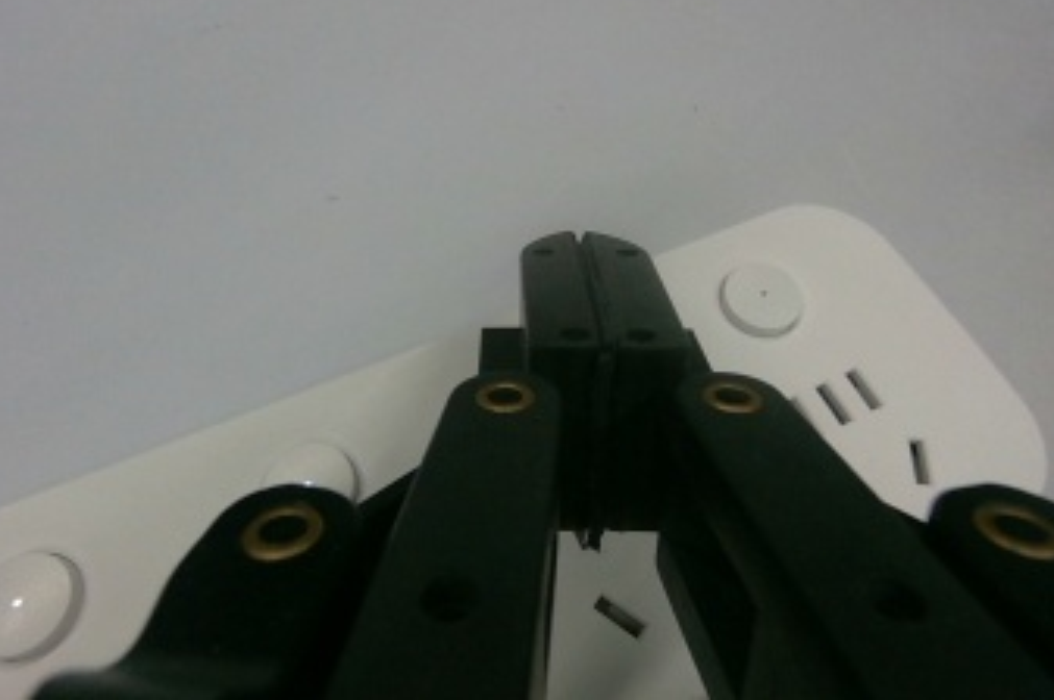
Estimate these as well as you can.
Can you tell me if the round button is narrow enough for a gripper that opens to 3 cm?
Yes
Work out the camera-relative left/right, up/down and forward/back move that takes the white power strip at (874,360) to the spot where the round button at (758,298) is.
Left: 2.0 cm, then up: 1.1 cm, then forward: 0.3 cm
